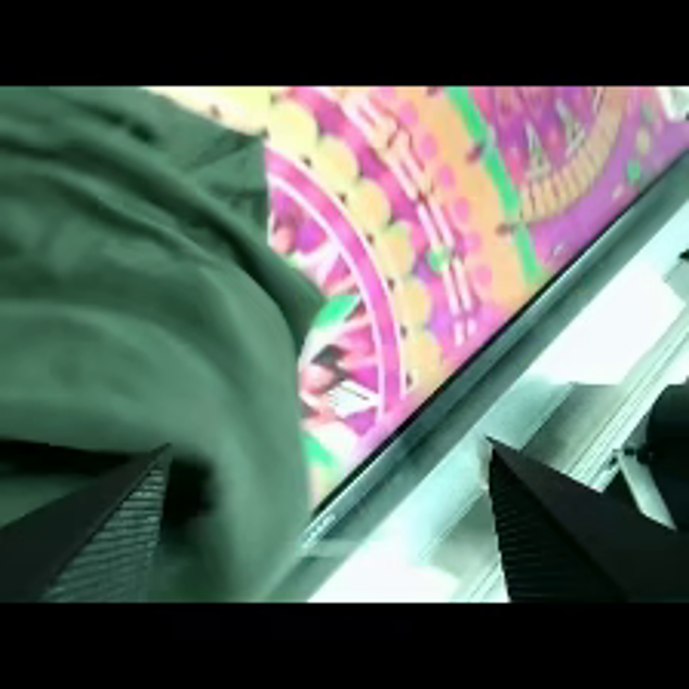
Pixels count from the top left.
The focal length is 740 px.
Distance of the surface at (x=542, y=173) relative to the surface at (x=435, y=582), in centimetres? 31.8 cm.
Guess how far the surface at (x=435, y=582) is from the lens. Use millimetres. 486 mm.
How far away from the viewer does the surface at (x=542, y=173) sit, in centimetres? 57.2 cm.
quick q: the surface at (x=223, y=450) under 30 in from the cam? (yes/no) Yes.
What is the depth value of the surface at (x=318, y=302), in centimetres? 44.8 cm.
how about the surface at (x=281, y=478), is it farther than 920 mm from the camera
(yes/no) No.
